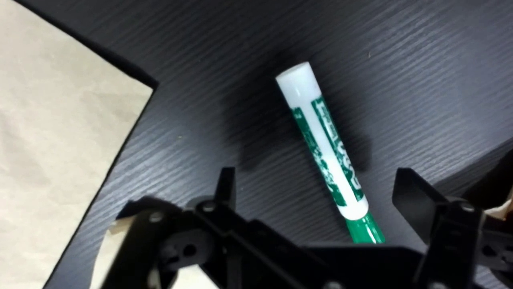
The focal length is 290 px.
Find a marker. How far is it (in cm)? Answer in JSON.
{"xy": [328, 150], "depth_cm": 15.4}
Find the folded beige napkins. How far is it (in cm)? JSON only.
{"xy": [60, 141], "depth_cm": 16.6}
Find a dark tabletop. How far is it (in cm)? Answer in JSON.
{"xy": [192, 152], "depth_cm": 17.2}
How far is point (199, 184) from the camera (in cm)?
17.8
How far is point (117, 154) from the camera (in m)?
0.172
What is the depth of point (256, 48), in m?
0.155
